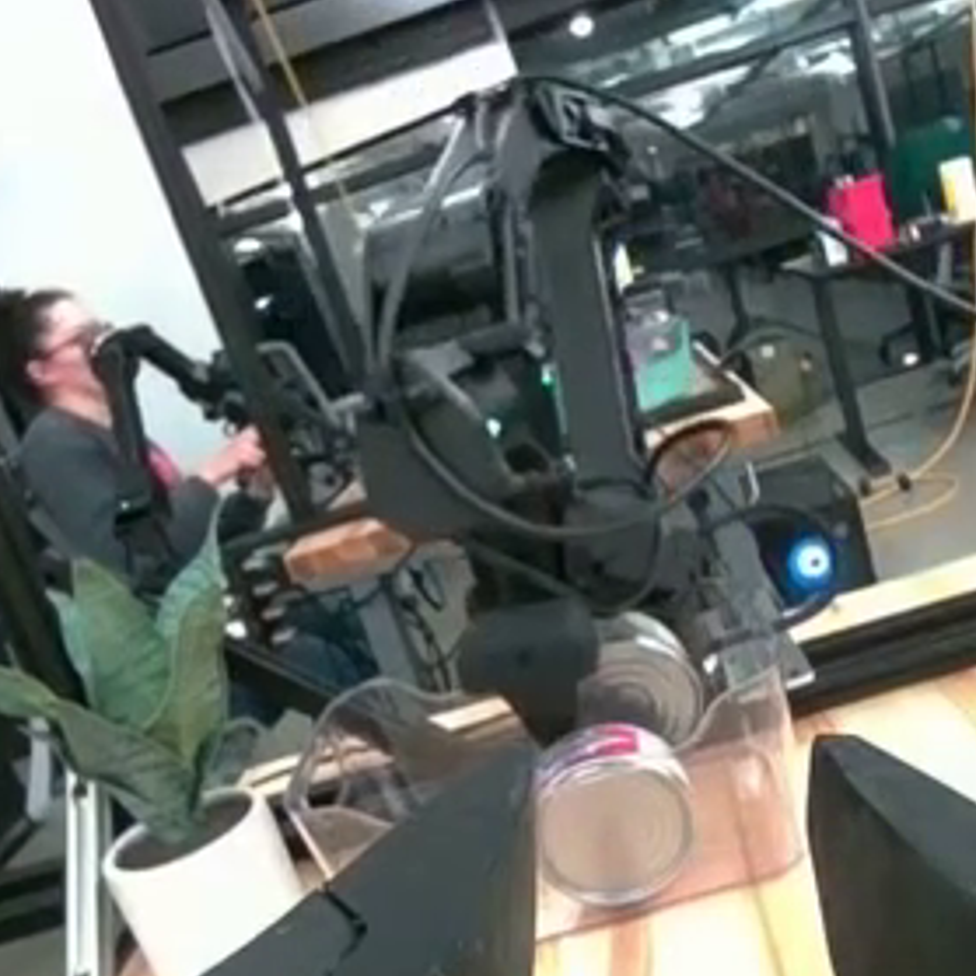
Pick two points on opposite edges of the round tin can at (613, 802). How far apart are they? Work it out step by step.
Physical span: about 8.7 cm
Opposite edges: (613, 725), (613, 904)
Span in pixels = 904 - 725 = 179 px
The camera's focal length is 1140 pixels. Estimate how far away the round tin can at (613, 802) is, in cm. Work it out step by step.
Distance = focal length * physical span / span in pixels = 1140 * 8.7 / 179 = 55.4 cm
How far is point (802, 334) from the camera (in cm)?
443.6
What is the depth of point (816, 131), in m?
4.25
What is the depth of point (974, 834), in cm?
8.2
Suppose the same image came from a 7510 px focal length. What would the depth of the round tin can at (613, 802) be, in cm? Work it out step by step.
Distance = focal length * physical span / span in pixels = 7510 * 8.7 / 179 = 365.0 cm
